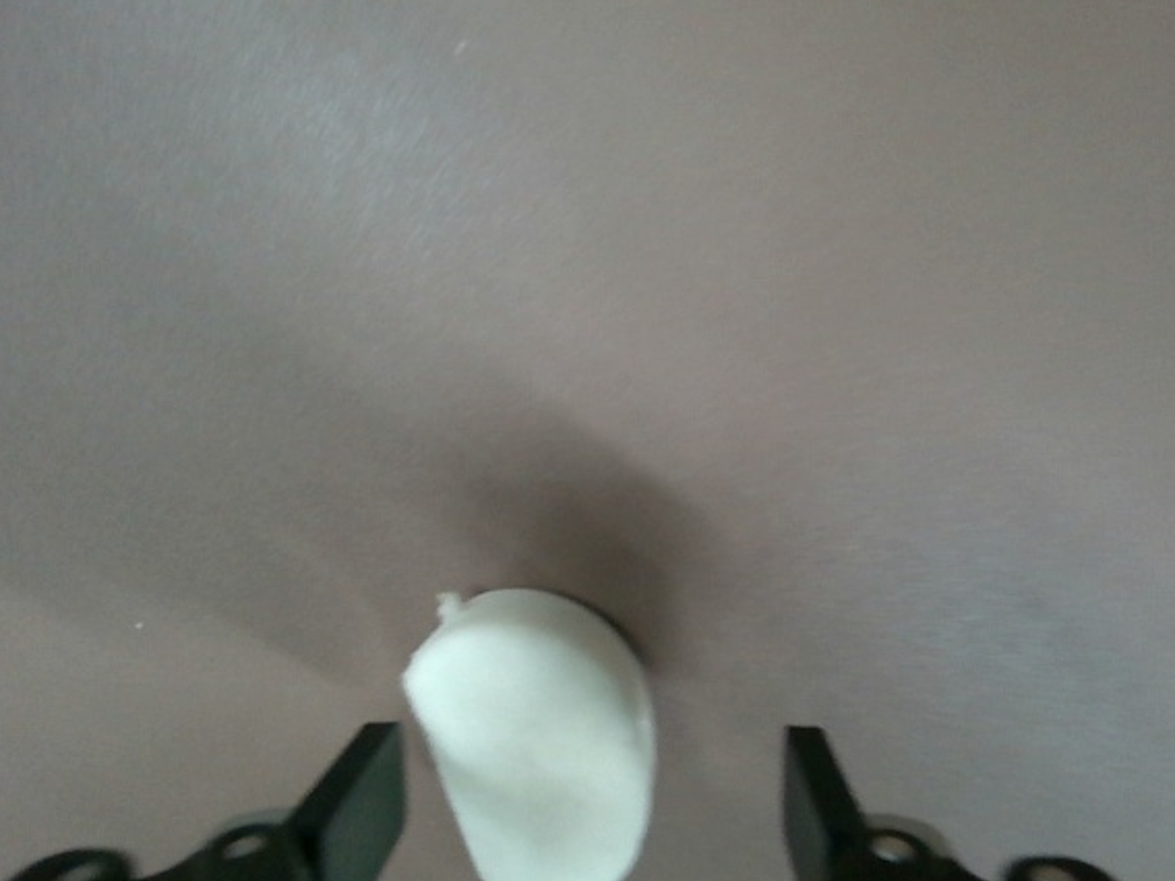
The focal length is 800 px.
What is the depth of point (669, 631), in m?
0.18
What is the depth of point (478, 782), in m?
0.16
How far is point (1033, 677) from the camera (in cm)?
19.1
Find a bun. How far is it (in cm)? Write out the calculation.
Location: (536, 747)
Opposite edges: (441, 780), (651, 698)
Apparent size = sqrt((651 - 441)^2 + (780 - 698)^2) = 225 px
Real size: about 4.7 cm
Distance = focal length * real size / apparent size = 800 * 4.7 / 225 = 16.7 cm
